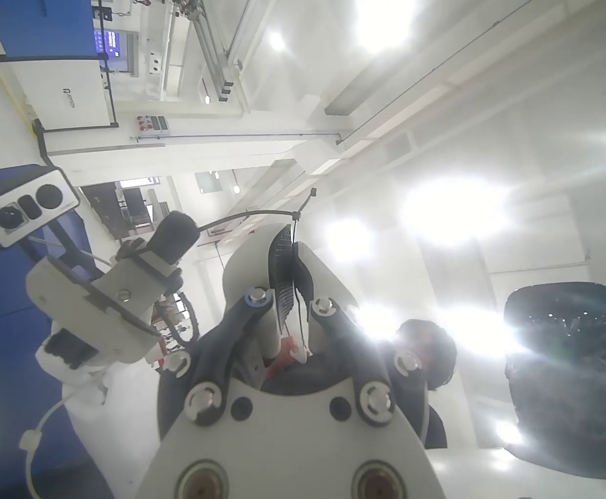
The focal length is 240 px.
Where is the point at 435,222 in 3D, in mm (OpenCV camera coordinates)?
(3431, -706, 6043)

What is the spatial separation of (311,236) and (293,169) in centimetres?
231.0

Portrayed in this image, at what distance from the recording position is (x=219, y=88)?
4530 millimetres

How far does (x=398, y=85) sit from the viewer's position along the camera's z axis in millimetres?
5310

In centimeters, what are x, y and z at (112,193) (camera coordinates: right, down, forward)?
(-462.7, -135.9, 534.8)

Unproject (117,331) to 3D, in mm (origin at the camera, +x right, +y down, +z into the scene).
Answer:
(-95, 42, 114)

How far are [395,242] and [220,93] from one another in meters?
5.66

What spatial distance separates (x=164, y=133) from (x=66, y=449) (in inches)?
191.29

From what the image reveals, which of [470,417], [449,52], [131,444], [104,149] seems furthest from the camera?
[470,417]

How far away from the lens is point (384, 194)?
22.257 ft

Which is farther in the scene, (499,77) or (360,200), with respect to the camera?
(360,200)

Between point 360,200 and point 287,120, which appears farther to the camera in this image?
point 360,200

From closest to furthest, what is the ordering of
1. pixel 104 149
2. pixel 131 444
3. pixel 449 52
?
pixel 131 444 < pixel 104 149 < pixel 449 52

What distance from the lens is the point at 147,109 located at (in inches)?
154.02

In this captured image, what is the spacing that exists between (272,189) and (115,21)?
5605mm

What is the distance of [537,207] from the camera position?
4.15m

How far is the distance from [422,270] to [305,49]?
603.4cm

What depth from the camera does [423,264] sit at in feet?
20.71

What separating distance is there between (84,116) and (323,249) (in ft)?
21.47

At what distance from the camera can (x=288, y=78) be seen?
217.11 inches

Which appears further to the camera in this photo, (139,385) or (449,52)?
(449,52)

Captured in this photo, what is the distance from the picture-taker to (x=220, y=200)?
337.55 inches

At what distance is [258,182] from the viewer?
788.0 centimetres
